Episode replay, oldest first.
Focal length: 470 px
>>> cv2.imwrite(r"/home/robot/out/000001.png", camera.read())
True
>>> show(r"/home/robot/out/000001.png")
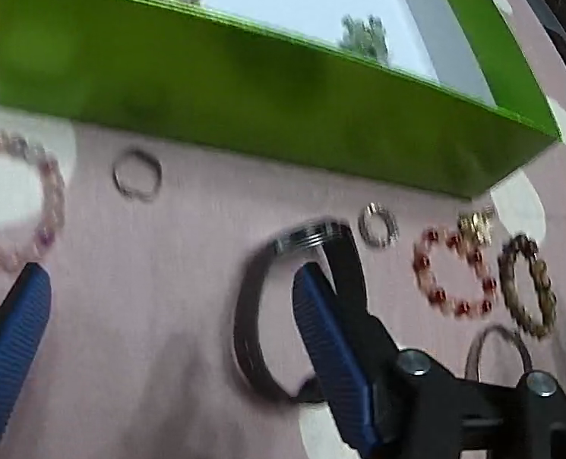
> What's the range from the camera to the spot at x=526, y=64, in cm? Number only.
24.0
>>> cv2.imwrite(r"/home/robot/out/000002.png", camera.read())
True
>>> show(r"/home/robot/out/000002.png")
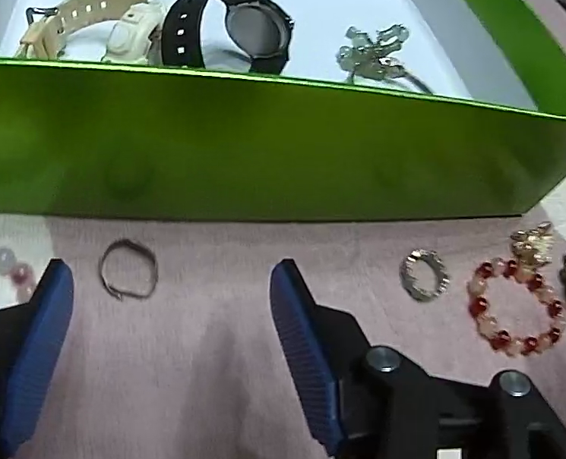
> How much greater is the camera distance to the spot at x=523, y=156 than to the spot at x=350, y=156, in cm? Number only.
2.7
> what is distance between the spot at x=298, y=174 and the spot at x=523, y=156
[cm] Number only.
9.9
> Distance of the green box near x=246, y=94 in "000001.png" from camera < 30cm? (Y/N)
Y
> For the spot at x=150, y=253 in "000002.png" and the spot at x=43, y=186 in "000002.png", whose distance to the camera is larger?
spot at x=150, y=253 in "000002.png"
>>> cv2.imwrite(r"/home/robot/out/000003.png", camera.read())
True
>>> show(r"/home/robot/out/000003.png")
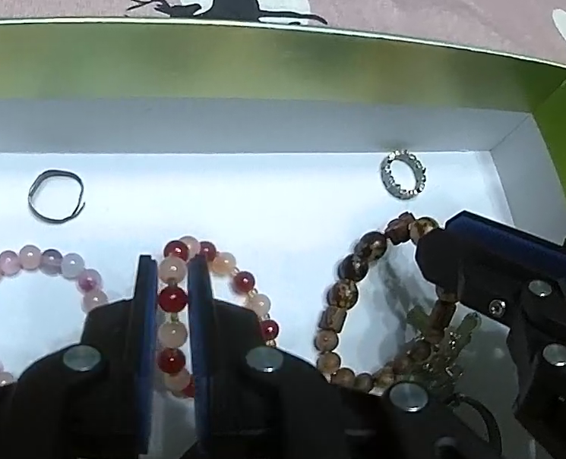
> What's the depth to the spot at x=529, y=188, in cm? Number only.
20.9
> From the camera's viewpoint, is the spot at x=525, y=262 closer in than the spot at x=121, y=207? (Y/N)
Y
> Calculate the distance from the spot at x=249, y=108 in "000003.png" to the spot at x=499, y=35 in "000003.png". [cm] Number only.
23.6
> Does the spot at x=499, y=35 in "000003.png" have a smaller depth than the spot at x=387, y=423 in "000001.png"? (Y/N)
N
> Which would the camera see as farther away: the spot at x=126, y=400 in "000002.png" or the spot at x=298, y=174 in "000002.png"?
spot at x=298, y=174 in "000002.png"
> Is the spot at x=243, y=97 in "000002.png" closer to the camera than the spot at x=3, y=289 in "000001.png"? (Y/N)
Y
